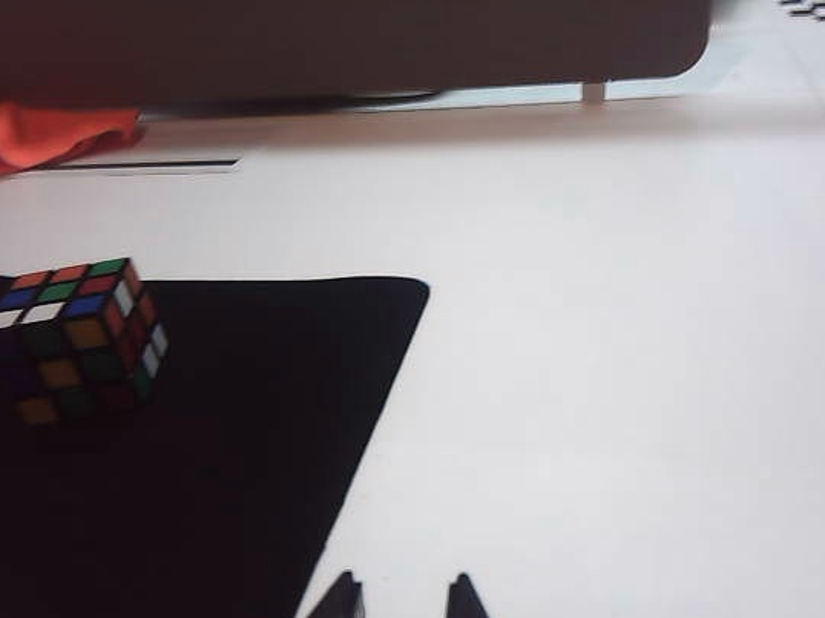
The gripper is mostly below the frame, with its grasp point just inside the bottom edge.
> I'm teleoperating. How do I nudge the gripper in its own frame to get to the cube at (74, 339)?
left: 18.0 cm / down: 9.2 cm / forward: 20.8 cm
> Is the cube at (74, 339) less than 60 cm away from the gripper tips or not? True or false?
true
